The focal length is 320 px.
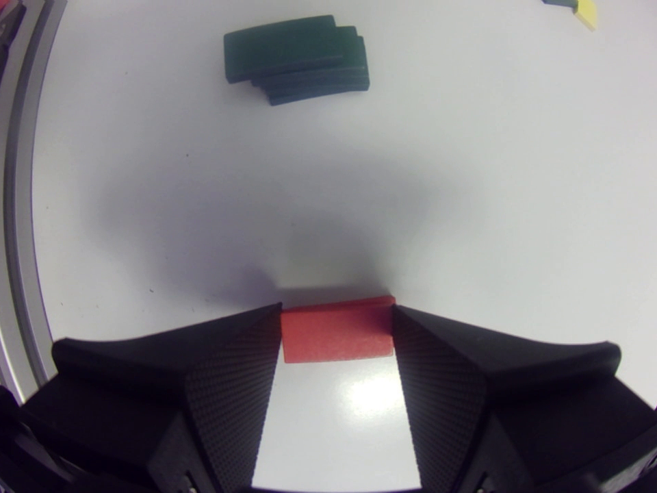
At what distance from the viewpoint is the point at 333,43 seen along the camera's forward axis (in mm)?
93

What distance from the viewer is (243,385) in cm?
9.3

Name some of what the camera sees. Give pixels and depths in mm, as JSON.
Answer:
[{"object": "red brick", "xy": [335, 331], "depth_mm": 141}]

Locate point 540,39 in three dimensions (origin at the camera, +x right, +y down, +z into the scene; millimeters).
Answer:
(129, -125, 126)

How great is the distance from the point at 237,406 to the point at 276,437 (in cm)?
5.6

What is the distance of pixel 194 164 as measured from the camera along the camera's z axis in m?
0.122

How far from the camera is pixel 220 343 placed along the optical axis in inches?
3.10

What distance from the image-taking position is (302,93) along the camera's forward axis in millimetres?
116

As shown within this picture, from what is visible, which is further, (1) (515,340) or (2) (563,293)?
(2) (563,293)

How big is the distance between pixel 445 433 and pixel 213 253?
10.7 cm

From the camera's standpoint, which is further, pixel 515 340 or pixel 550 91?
pixel 550 91

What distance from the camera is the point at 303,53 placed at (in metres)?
0.093

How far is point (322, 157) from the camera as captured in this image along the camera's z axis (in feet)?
0.405

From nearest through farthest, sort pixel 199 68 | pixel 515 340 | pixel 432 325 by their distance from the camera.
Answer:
pixel 515 340 < pixel 432 325 < pixel 199 68

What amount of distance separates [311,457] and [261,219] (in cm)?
11.5

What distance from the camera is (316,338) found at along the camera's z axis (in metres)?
0.141

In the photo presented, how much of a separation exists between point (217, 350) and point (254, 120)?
0.093m

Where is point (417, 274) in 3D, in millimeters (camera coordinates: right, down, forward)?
(37, 12, 126)
